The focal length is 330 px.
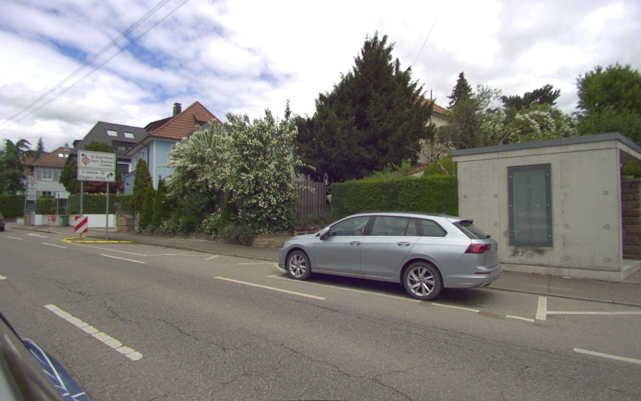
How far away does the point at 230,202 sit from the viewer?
1471 centimetres

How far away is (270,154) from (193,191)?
646cm

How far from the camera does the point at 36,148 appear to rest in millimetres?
56387

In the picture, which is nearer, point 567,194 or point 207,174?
point 567,194

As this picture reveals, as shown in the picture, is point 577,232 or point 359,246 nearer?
point 359,246

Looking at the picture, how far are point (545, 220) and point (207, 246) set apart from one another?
37.6 feet

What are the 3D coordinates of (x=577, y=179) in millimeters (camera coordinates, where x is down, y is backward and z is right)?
(-422, -7242, 5703)

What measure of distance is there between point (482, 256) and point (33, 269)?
995cm

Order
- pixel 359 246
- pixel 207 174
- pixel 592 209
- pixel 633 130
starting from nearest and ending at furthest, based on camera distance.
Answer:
1. pixel 359 246
2. pixel 592 209
3. pixel 633 130
4. pixel 207 174

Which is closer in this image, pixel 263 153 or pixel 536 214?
pixel 536 214

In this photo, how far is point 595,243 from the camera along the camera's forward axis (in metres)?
7.04

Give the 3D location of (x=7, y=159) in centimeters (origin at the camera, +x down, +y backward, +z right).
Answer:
(-586, -5008, -4630)

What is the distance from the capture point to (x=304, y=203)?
49.1 ft

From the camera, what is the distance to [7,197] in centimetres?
4645

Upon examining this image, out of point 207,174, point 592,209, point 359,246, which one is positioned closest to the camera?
point 359,246

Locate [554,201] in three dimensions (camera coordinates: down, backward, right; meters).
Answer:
(0.04, -7.49, 5.37)

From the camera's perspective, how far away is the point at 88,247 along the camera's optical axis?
1400 cm

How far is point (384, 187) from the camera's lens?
986 centimetres

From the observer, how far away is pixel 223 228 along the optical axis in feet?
47.0

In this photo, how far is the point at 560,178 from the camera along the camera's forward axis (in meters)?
7.43

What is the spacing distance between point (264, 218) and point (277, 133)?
3.40 m

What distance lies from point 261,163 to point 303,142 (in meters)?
5.38

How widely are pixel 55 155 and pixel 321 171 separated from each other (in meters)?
52.8
